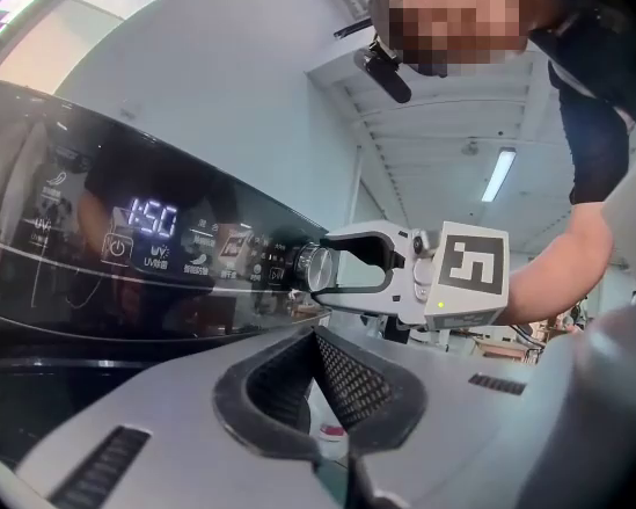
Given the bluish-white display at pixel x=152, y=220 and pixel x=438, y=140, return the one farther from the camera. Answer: pixel x=438, y=140
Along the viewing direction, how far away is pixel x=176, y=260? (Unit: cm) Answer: 10.3 cm
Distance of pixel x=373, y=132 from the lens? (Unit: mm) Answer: 2026 mm
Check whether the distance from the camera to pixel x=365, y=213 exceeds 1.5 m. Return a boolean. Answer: true
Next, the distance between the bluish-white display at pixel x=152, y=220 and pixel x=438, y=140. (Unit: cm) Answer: 282.9 cm
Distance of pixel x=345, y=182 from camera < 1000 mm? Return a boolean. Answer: false
